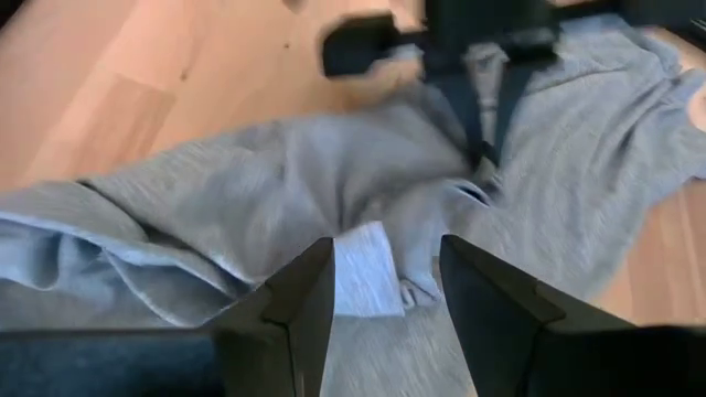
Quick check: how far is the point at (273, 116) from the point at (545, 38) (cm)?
~16.3 cm
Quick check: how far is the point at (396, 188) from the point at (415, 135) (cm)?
~4.2 cm
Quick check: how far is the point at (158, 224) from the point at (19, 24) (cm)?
~14.8 cm
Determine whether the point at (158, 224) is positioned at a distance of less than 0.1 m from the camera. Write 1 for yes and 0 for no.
0
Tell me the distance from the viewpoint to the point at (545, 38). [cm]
~18.3 cm
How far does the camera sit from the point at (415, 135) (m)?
~0.243 m
